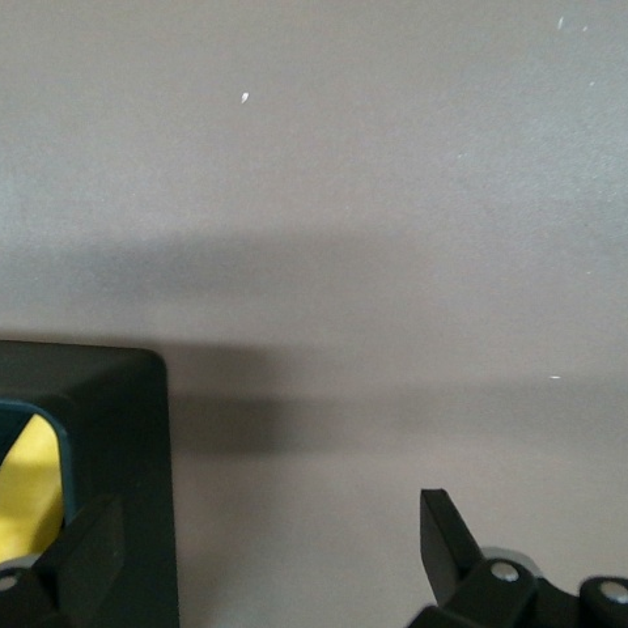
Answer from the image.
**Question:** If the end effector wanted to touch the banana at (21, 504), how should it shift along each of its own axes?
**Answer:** Left by 11.2 cm, down by 2.8 cm, forward by 5.2 cm

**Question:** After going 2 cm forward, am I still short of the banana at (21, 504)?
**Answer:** Yes

